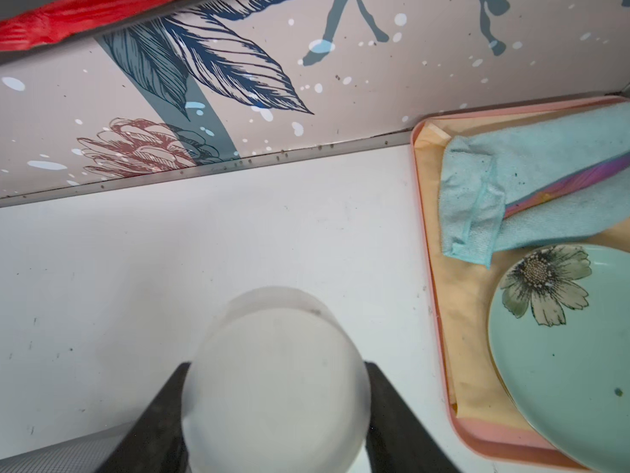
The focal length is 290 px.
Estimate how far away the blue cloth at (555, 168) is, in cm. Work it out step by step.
Real span ≈ 14.1 cm
Endpoints: (546, 121), (570, 240)
Span in the image = √((570 − 546)² + (240 − 121)²) = 121 px
Depth = focal length × real span / span in the image = 290 × 14.1 / 121 = 33.8 cm
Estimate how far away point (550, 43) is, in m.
0.334
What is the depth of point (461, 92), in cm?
39.8
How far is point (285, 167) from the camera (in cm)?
46.6
